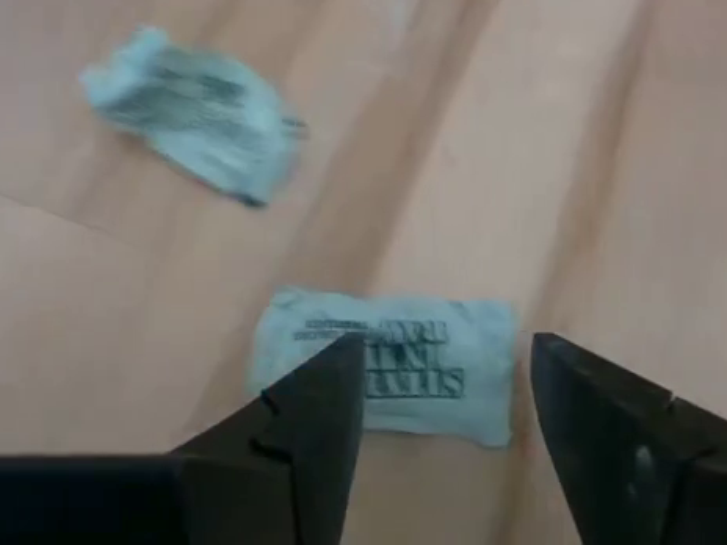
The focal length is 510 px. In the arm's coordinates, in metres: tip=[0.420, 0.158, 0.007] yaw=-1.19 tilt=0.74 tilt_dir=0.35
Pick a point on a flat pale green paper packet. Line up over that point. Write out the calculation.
Flat pale green paper packet: pixel (387, 365)
Going straight down, the gripper lands at: (445, 360)
Offset right in the image ~ -0.013 m
Offset up in the image ~ -0.001 m
Image right, in the arm's axes = (cos(yaw), sin(yaw)) = (cos(-1.19), sin(-1.19)) = (0.372, -0.928)
Image up, in the arm's axes = (-sin(yaw), cos(yaw)) = (0.928, 0.372)
Move = offset right * image right + offset up * image up = -0.013 * (0.372, -0.928) + (-0.001) * (0.928, 0.372) = (-0.006, 0.012) m
Target = tip + move = (0.420, 0.158) + (-0.006, 0.012) = (0.414, 0.170) m
Distance to move = sqrt((-0.006)**2 + 0.012**2) = 0.013 m
Already lined up (within 0.02 m)? 0.013 < 0.02, so yes
